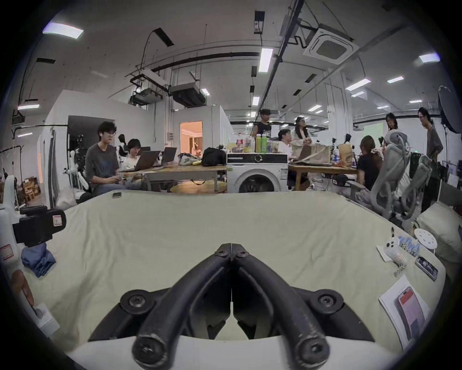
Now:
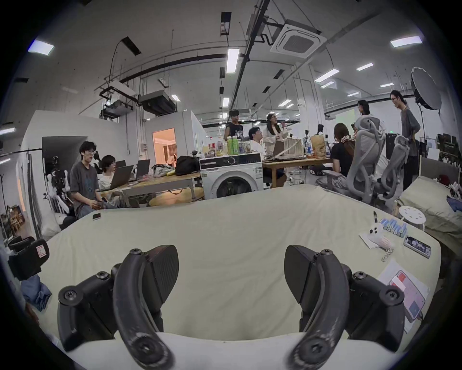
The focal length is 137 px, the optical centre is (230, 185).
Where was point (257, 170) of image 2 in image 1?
[282, 171]
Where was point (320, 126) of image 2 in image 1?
[347, 135]
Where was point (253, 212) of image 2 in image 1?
[275, 211]
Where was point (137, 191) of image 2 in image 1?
[160, 176]
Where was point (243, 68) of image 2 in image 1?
[275, 68]
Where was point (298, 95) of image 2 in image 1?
[328, 102]
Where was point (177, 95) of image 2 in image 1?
[207, 89]
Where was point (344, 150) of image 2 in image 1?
[371, 163]
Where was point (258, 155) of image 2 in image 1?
[285, 156]
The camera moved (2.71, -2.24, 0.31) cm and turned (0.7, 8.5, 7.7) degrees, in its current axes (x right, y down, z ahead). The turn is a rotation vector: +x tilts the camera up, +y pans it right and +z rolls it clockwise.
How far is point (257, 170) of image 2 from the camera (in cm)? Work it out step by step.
Same point in image 1: (282, 171)
Lens distortion: small
Without the rotation = (282, 171) rotated by (-0.7, -8.5, -7.7) degrees = (258, 168)
Parallax in y = 168 - 170 = -2 px, too small to triangulate
Depth by eye: about 127.8 cm
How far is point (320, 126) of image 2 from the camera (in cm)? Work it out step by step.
Same point in image 1: (347, 135)
Lens distortion: too large to triangulate
Depth by eye: about 329.7 cm
